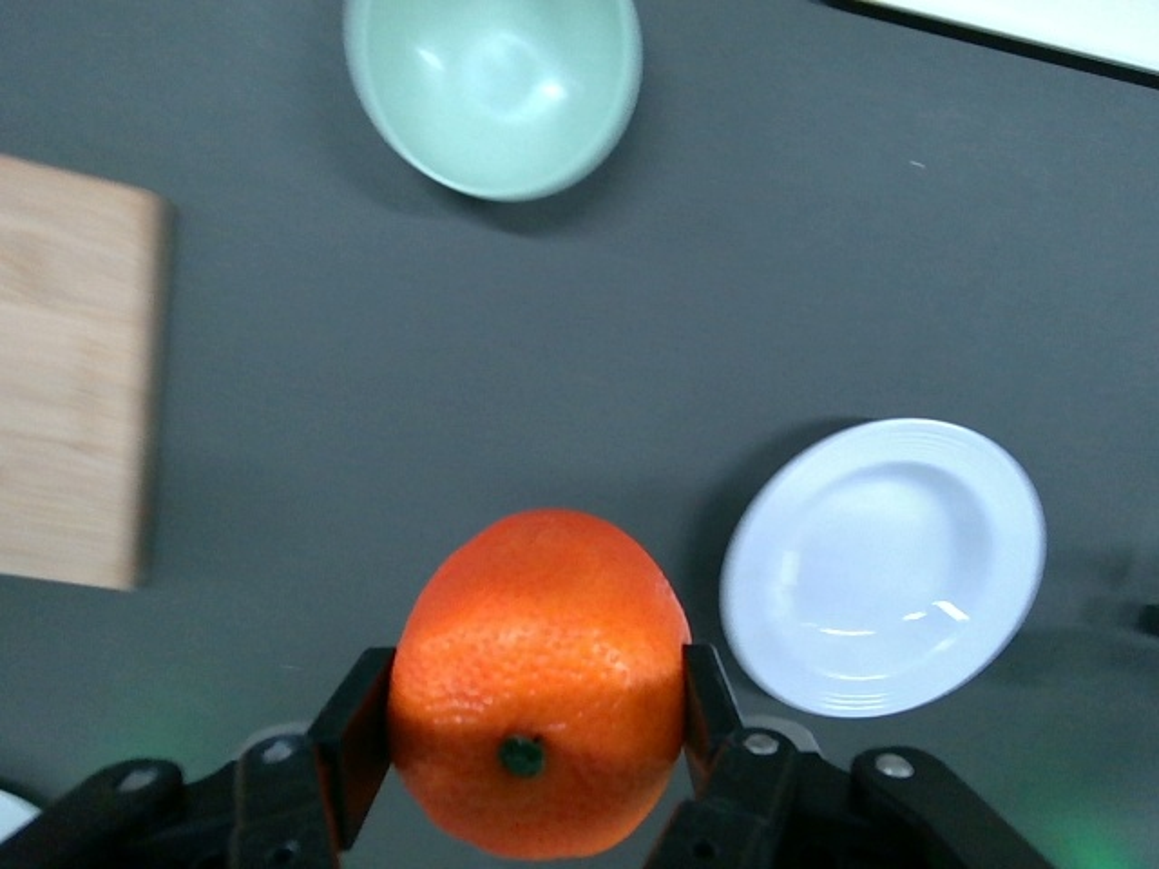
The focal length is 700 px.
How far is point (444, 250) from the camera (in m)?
0.406
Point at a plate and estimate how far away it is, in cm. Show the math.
Location: (886, 567)
Edges: (731, 643), (1035, 491)
Apparent size = √((1035 − 731)² + (643 − 491)²) = 340 px
True size ≈ 22.6 cm
Depth = focal length × true size ÷ apparent size = 700 × 22.6 ÷ 340 = 46.5 cm
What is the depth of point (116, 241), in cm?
37.4
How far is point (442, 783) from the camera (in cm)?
13.0
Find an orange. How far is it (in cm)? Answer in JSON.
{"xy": [538, 679], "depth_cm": 12.6}
